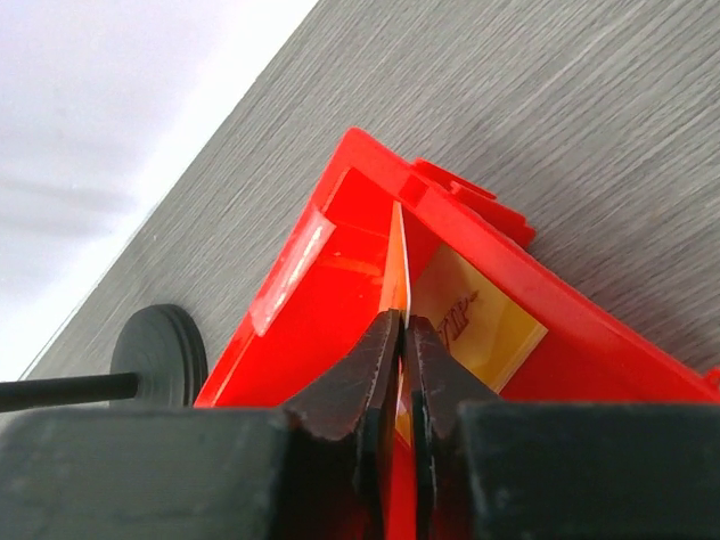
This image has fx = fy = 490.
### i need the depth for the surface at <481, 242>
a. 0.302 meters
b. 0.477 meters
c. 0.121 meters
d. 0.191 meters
c

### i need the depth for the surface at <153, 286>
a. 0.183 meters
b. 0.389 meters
b

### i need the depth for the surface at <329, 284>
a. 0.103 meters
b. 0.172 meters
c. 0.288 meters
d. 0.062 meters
b

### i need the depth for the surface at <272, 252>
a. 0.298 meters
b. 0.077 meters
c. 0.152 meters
a

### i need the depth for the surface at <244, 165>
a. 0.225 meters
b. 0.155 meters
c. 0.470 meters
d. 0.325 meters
d

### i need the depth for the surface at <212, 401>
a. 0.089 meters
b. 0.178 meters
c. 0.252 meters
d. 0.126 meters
b

